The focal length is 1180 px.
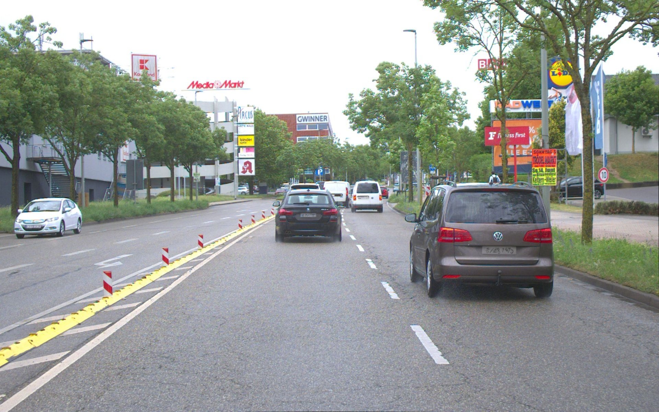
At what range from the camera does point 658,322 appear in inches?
556

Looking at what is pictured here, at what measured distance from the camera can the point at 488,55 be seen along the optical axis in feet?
105

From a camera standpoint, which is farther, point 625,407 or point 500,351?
point 500,351

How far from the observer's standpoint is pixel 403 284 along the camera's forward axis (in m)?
18.8

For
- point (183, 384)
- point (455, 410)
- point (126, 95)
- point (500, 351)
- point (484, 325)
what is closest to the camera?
point (455, 410)

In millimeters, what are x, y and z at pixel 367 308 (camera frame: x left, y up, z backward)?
(-522, -1367, -15135)

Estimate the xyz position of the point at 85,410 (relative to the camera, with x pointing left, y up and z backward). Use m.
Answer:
(1.70, -1.46, -8.29)

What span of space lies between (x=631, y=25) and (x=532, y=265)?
9.74 m

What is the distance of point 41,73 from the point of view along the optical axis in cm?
5432

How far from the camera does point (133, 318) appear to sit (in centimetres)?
1434

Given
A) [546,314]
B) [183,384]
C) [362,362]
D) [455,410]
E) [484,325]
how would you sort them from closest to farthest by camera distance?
1. [455,410]
2. [183,384]
3. [362,362]
4. [484,325]
5. [546,314]

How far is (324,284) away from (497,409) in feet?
34.3

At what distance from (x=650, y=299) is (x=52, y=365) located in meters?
8.75

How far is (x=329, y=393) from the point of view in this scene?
8933mm

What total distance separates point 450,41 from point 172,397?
81.7 feet

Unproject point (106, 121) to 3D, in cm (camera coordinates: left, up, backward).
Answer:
(1171, 422, -6230)

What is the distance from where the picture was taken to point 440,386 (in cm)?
934

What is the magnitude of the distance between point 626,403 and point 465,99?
53.4 m

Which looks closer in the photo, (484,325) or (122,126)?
(484,325)

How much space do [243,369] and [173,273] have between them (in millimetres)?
11560

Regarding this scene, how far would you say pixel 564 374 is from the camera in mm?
9983

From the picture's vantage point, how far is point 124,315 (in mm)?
14436

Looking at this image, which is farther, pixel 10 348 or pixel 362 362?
pixel 10 348
